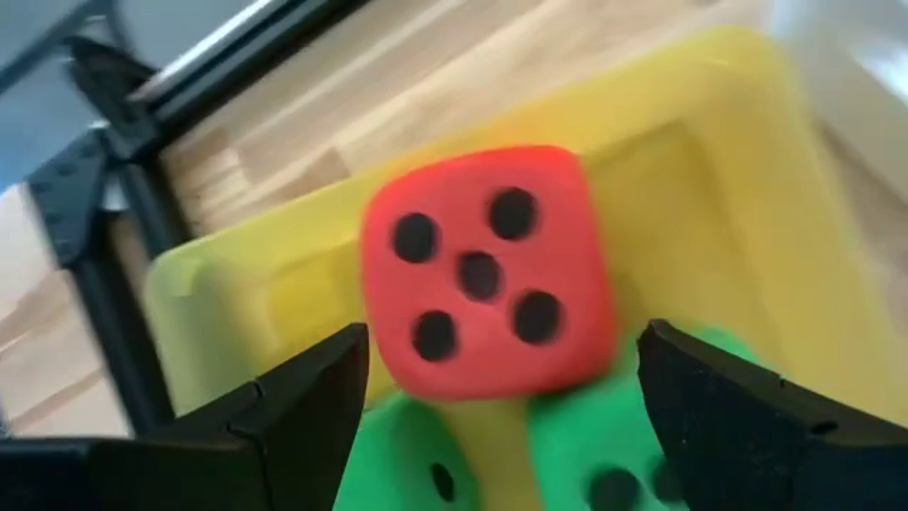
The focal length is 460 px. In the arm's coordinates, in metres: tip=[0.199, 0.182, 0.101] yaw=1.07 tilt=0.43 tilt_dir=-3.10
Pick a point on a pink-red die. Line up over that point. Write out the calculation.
Pink-red die: at (483, 270)
Where the gripper would land: (517, 322)
Error right in the picture ≈ -0.011 m
Error up in the picture ≈ 0.017 m
Picture right, in the arm's axes = (cos(yaw), sin(yaw)) = (cos(1.07), sin(1.07)) = (0.480, 0.877)
Picture up, in the arm's axes = (-sin(yaw), cos(yaw)) = (-0.877, 0.480)
Move = error right · picture right + error up · picture up = -0.011 · (0.480, 0.877) + 0.017 · (-0.877, 0.480) = (-0.020, -0.001) m
New position = tip + move = (0.199, 0.182) + (-0.020, -0.001) = (0.179, 0.181) m
Distance to move = √((-0.020)² + (-0.001)²) = 0.02002 m
Lined up before the move (within 0.02 m)? 0.02002 ≥ 0.02, so no
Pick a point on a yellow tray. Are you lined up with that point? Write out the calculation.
Yellow tray: at (710, 186)
Where the gripper would land: (517, 322)
Error right in the picture ≈ 0.078 m
Error up in the picture ≈ 0.054 m
Picture right, in the arm's axes = (cos(yaw), sin(yaw)) = (cos(1.07), sin(1.07)) = (0.480, 0.877)
Picture up, in the arm's axes = (-sin(yaw), cos(yaw)) = (-0.877, 0.480)
Move = error right · picture right + error up · picture up = 0.078 · (0.480, 0.877) + 0.054 · (-0.877, 0.480) = (-0.010, 0.094) m
New position = tip + move = (0.199, 0.182) + (-0.010, 0.094) = (0.189, 0.276) m
Distance to move = √((-0.010)² + 0.094²) = 0.095 m
Lined up (within 0.02 m)? 0.095 ≥ 0.02, so no
